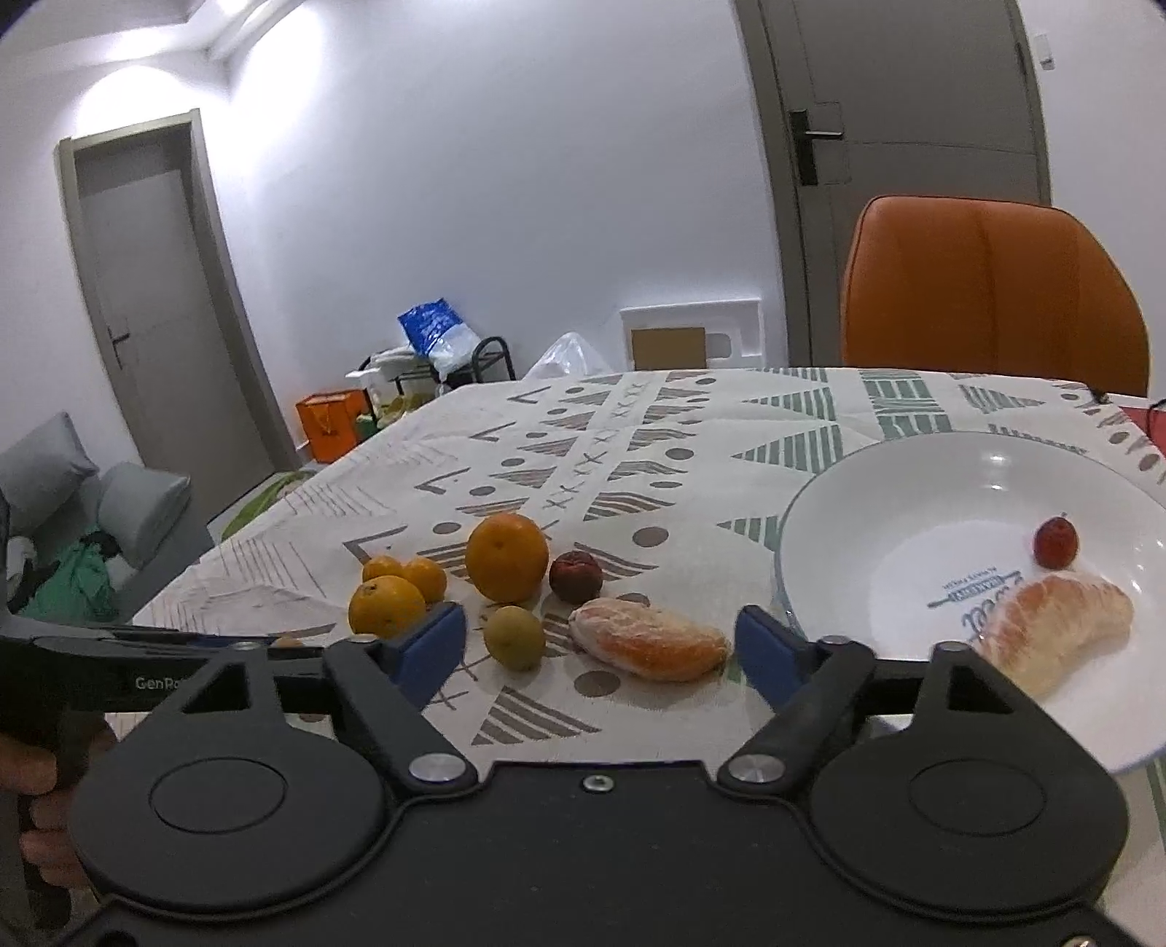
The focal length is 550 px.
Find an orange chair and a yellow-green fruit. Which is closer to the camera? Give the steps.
Orange chair: pixel (984, 292), depth ~ 55.6 cm
Yellow-green fruit: pixel (514, 638), depth ~ 21.8 cm
Compare the depths: 21.8 < 55.6
Closer to the camera: yellow-green fruit
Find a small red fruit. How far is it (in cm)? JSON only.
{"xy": [1055, 543], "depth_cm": 18.4}
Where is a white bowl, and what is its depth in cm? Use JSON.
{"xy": [802, 525], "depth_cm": 21.6}
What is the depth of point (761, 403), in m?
0.40
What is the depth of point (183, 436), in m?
2.06
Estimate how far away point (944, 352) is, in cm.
57.4
